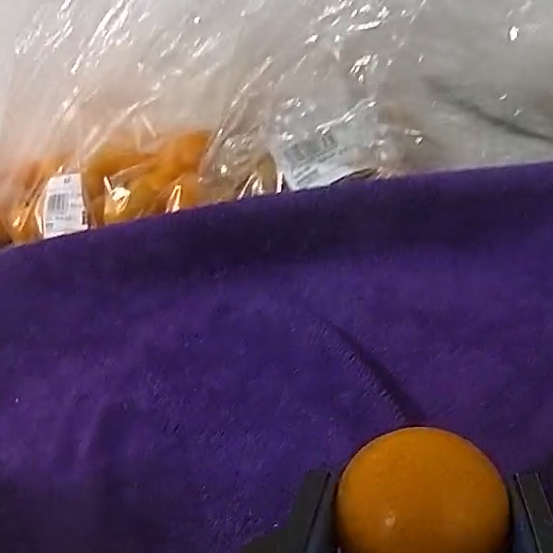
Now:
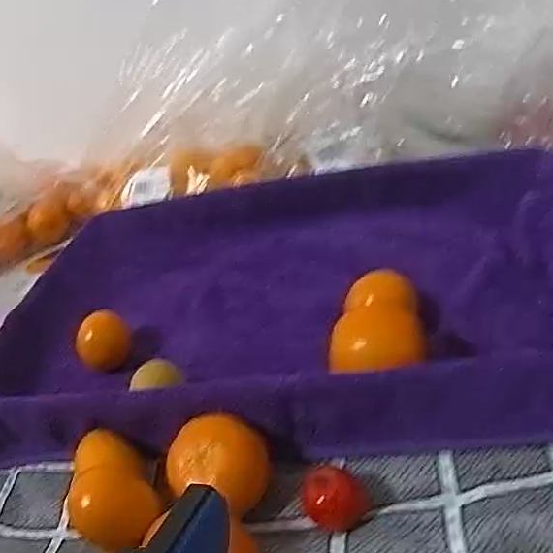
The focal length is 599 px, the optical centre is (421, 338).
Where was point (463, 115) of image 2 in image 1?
[525, 90]
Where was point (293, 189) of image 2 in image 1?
[250, 219]
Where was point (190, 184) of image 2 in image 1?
[107, 202]
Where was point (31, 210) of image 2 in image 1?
out of view
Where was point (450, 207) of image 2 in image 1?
[505, 255]
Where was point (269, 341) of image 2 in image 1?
out of view
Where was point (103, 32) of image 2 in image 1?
out of view
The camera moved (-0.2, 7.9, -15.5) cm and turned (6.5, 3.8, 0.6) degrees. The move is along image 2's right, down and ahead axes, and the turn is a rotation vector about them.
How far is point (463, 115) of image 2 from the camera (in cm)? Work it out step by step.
Match in image 1: (525, 90)
Lens distortion: too large to triangulate
Estimated depth ≈ 38.5 cm
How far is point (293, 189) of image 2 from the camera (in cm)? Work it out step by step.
Match in image 1: (250, 219)
Lens distortion: too large to triangulate
Estimated depth ≈ 38.5 cm
